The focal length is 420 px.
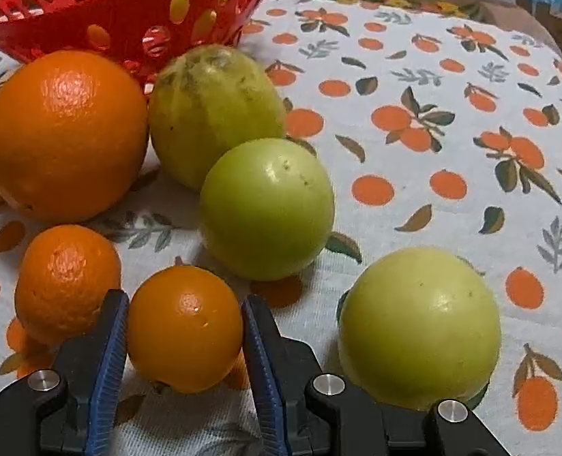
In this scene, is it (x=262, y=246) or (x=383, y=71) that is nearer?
(x=262, y=246)

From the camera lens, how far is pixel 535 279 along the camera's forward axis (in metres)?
0.165

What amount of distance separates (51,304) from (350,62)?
25.0 cm

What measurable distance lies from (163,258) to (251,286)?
1.57 inches

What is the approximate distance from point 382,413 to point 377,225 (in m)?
0.113

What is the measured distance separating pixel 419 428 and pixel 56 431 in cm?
7.1

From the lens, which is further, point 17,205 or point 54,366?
point 17,205

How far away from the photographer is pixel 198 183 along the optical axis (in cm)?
17.7

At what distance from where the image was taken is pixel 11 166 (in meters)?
0.137

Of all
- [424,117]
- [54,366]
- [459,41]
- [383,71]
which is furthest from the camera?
[459,41]

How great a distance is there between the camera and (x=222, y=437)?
0.126 meters

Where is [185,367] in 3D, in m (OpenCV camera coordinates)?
(-0.023, 0.037, 0.104)

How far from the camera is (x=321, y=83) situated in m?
0.263

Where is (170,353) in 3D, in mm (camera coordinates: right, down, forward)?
(-28, 33, 103)

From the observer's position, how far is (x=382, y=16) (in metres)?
0.341

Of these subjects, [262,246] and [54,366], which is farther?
[262,246]

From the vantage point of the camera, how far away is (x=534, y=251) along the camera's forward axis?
0.175m

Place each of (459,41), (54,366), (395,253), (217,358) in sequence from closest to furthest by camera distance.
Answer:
(54,366) → (217,358) → (395,253) → (459,41)

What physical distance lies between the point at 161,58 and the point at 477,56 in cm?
24.9

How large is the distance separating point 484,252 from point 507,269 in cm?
1.4

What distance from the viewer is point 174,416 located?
0.426 ft

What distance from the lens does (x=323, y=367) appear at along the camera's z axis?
0.143 meters

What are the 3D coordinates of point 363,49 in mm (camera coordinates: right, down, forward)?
(68, -132, 297)
